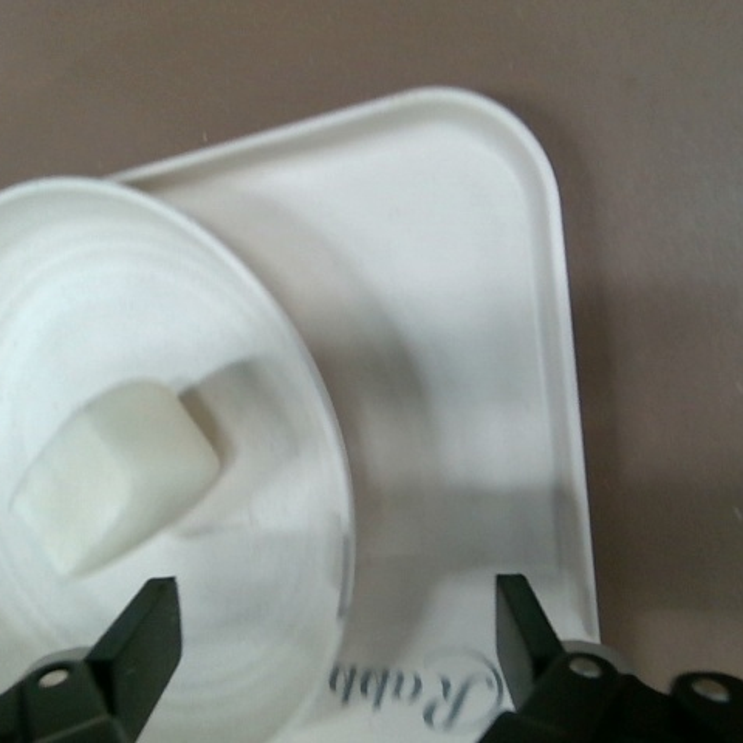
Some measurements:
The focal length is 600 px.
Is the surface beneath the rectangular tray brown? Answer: Yes, the surface is brown.
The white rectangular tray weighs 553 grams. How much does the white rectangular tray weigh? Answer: 553 grams
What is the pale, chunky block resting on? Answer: A round white plate
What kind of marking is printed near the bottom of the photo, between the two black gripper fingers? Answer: Dark upside-down lettering
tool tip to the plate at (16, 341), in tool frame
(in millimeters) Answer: Left 126 mm, then up 65 mm, then forward 71 mm
